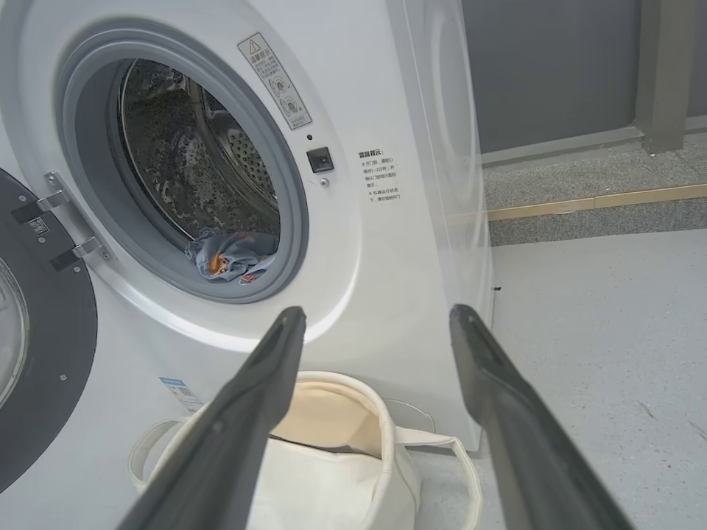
Prompt: What's the distance to the dark grey wall near (556, 65) from the camera position?
Response: 1019 mm, roughly.

Prompt: Given the spot at pixel (381, 68) and the lighter post near (659, 65), return the one farther from the camera.
Response: The lighter post near (659, 65), I'd say.

Prompt: Which object lies further away from the lens, the spot at pixel (174, 40) or the spot at pixel (452, 194)?
Response: The more distant is the spot at pixel (452, 194).

Prompt: Could you work out the distance between the spot at pixel (381, 68) and the dark grey wall near (556, 65)?
Response: Around 1036 mm, point to point.

